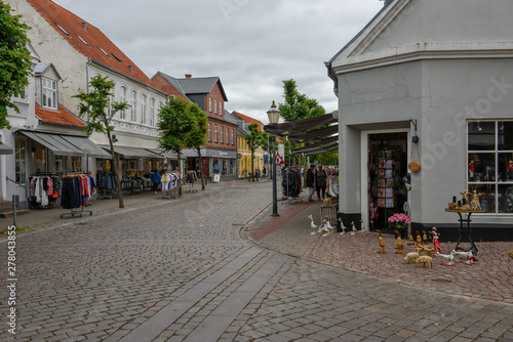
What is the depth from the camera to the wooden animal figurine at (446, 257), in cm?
682.0
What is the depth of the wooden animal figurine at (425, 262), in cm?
658.2
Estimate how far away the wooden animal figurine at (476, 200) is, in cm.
841.4
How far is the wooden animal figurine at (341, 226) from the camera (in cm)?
1018.0
